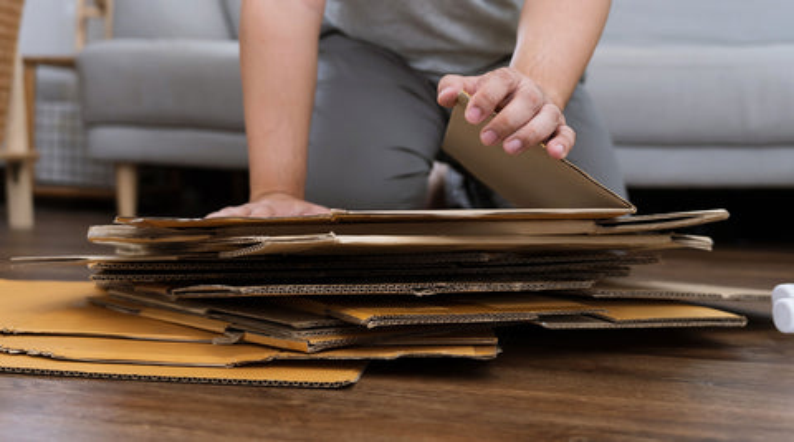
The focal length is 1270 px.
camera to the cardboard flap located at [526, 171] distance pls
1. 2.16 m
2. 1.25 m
2. 1.25 m
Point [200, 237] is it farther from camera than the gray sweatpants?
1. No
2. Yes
1. No
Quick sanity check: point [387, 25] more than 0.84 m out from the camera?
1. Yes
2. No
1. Yes
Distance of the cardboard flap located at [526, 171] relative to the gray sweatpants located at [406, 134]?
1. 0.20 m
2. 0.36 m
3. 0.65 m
3. 0.65 m
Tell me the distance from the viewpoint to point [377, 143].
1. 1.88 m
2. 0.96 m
1. 1.88 m
